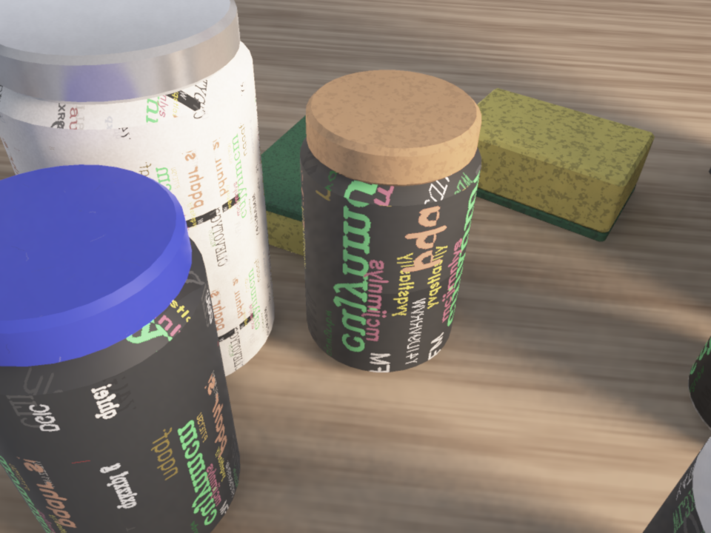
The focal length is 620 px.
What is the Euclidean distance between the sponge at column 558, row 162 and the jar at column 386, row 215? Roughly 167 millimeters
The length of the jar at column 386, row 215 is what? Roughly 127 millimeters
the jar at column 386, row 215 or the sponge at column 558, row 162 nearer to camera The jar
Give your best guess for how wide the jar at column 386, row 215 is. Roughly 66 millimeters
